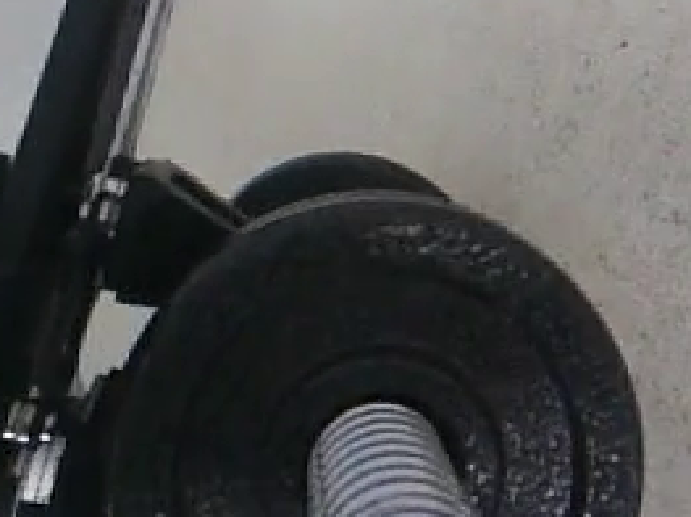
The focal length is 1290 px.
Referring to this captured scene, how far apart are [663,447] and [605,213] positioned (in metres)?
0.069

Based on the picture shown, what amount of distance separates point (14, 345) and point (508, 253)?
11.5 cm

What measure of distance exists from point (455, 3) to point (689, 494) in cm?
21.9

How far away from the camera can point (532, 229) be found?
37.9 centimetres

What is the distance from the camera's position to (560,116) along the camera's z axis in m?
0.377

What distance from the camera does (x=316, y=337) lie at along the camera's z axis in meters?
0.211

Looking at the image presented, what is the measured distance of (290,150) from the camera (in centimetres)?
58.1

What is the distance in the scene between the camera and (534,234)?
0.376m

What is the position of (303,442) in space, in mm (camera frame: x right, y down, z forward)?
(-6, 29, 213)

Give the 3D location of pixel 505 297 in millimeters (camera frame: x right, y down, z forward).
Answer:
(26, 6, 211)

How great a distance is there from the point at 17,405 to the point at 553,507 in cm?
11.5

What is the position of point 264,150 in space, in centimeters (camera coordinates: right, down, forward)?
(-3.8, -5.1, 61.0)

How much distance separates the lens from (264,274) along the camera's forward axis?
0.209m

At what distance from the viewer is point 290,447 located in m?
0.213

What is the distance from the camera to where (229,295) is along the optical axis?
210mm

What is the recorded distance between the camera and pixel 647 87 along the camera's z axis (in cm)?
33.8
